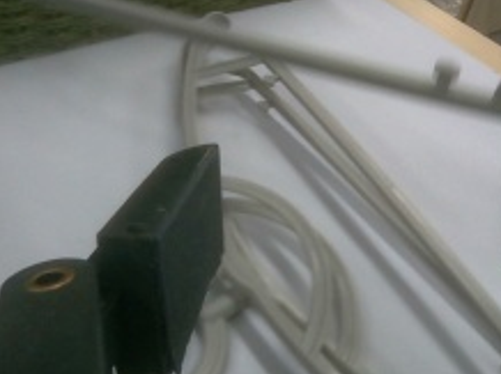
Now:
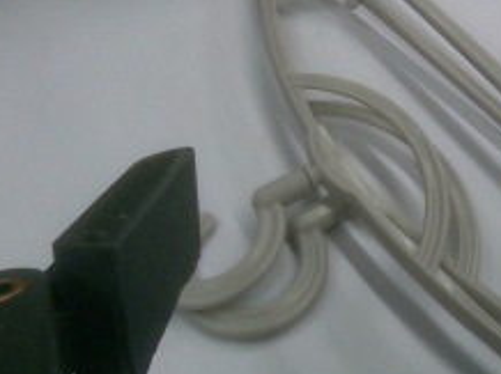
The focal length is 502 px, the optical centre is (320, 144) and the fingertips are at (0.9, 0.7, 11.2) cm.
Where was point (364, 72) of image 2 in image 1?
[267, 167]
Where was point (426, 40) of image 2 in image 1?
[326, 140]
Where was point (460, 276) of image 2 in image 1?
[340, 360]
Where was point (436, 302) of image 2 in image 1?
out of view
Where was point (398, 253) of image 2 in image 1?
[286, 339]
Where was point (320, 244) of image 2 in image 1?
[223, 331]
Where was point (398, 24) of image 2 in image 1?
[302, 126]
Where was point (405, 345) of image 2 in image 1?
out of view
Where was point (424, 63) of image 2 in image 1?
[323, 160]
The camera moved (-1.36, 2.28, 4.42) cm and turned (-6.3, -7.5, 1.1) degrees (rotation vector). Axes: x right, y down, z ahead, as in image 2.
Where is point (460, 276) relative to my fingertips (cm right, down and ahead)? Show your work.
In image 1: (340, 360)
Lens distortion: small
With the camera's turn undone = (340, 360) rotated by (6.3, 7.5, -1.1) degrees = (408, 299)
Shift in x = 408 - 460 = -52 px
Pixels from centre = 408 - 320 = 88 px
Depth = (focal length · move right - pixels from centre · move ahead) / shift = (502 · (-1.36) - 88 · 4.42) / (-52) = (-682.72 - 388.96) / (-52) = -1071.68 / (-52) = 20.6 cm
Right of the camera = (x - centre x) · depth / focal length = (460 - 320) · 20.6 / 502 = 5.7 cm
Down from the camera = (y - centre y) · depth / focal length = (276 - 144) · 20.6 / 502 = 5.4 cm
Offset = (right, down, depth) - fingertips = (5.7, 5.4, 20.6) - (0.9, 0.7, 11.2) = (4.8, 4.7, 9.4) cm
Is that point where the fingertips would close? no
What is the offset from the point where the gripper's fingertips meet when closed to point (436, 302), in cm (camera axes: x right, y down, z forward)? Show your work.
In image 1: out of view, so can't triangulate
Depth ≈ 20.5 cm
Right of the camera = (x - centre x) · depth / focal length = (436 - 320) · 20.5 / 502 = 4.7 cm
Down from the camera = (y - centre y) · depth / focal length = (302 - 144) · 20.5 / 502 = 6.5 cm
Offset = (right, down, depth) - fingertips = (4.7, 6.5, 20.5) - (0.9, 0.7, 11.2) = (3.8, 5.8, 9.3) cm
Is that point where the fingertips would close? no
